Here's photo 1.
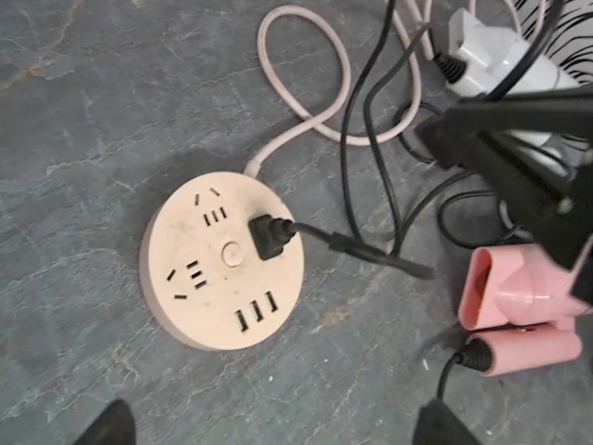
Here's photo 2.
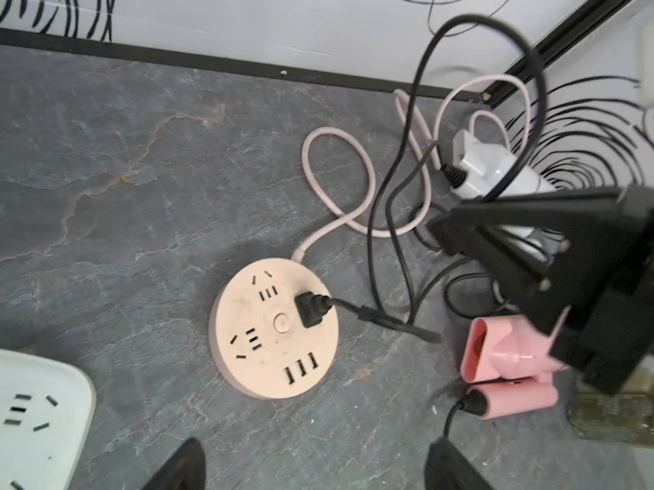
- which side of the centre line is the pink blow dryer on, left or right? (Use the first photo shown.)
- Right
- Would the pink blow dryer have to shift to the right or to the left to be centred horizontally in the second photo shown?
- Left
